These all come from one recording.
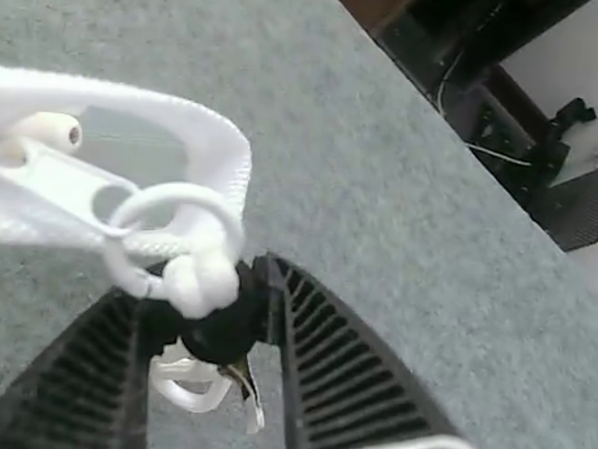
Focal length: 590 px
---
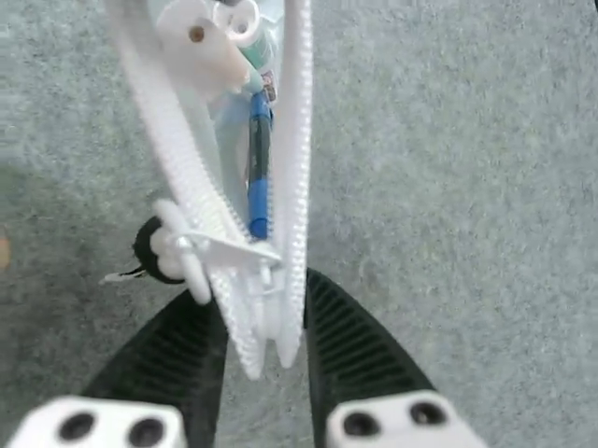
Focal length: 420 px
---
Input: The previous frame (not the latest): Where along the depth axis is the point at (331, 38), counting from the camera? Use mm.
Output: roughly 478 mm
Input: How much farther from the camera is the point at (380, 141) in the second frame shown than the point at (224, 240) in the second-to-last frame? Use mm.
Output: 188 mm
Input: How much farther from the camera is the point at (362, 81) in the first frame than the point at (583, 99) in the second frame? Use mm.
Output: 103 mm
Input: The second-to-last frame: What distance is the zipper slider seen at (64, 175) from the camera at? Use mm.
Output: roughly 109 mm
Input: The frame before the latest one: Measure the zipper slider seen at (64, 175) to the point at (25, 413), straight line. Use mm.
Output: roughly 44 mm
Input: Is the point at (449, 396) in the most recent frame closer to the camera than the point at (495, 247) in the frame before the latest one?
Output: yes
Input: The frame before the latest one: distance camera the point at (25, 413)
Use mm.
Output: roughly 85 mm
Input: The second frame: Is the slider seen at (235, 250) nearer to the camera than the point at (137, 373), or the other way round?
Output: the point at (137, 373)
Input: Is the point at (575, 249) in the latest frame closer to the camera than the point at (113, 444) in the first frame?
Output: no
